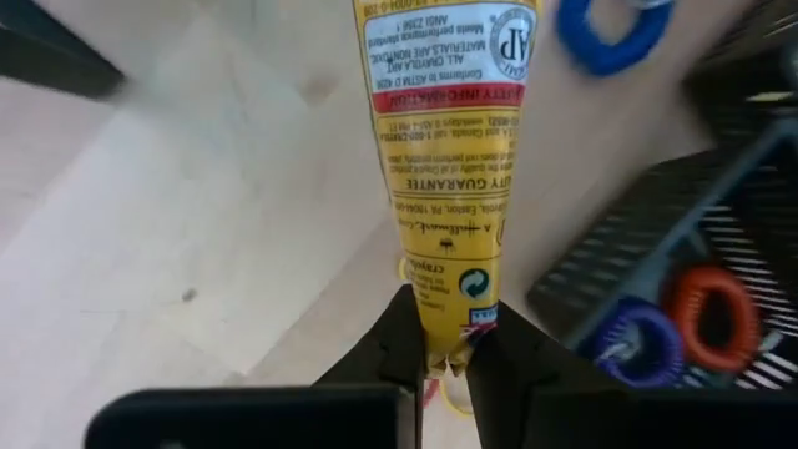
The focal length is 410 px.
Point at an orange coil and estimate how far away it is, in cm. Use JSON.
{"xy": [707, 280], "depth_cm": 19.0}
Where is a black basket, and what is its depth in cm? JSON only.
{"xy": [738, 211], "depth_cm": 17.3}
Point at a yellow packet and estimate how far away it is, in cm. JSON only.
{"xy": [444, 48], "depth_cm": 6.2}
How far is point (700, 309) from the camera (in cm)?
19.6
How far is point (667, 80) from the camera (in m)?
0.175
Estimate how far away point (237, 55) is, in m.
0.137
